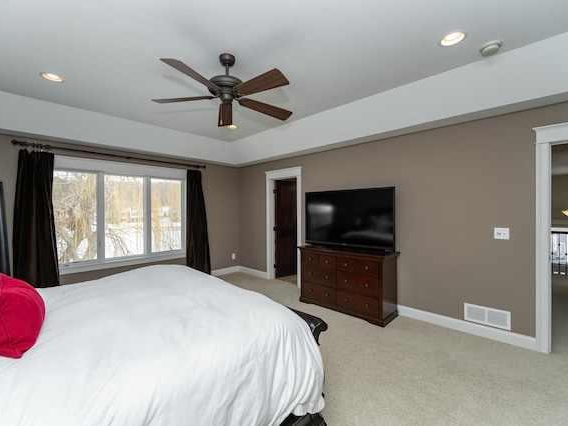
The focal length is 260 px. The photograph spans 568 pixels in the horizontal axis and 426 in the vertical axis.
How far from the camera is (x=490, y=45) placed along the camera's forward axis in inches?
87.7

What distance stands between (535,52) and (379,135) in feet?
4.97

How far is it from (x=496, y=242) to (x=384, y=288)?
4.15 feet

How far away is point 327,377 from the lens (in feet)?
7.36

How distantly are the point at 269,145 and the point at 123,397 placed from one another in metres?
4.07

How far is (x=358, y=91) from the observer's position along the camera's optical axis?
3.05 m

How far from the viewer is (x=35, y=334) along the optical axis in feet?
4.11

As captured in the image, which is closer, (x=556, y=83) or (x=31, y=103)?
(x=556, y=83)

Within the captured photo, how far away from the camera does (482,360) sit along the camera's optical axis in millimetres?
2520

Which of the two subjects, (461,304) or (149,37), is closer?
(149,37)

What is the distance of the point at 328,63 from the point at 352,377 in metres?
2.79

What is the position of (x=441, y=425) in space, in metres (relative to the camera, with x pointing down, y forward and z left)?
(1.39, 1.78, -1.03)

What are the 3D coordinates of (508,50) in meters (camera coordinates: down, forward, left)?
(-1.40, 2.35, -1.92)

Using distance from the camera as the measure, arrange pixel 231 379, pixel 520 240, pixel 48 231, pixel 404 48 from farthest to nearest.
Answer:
pixel 48 231 > pixel 520 240 > pixel 404 48 > pixel 231 379

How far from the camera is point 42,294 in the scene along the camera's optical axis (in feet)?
6.37

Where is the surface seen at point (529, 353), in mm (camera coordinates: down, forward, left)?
(1349, 2637, -2350)

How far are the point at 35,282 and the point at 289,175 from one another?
4013 mm

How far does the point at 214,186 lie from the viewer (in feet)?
17.9

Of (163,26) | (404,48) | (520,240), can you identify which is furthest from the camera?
(520,240)

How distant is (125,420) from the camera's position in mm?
971

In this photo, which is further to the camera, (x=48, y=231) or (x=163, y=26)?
(x=48, y=231)

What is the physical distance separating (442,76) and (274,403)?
3.16m

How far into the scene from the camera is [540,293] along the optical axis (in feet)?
8.83
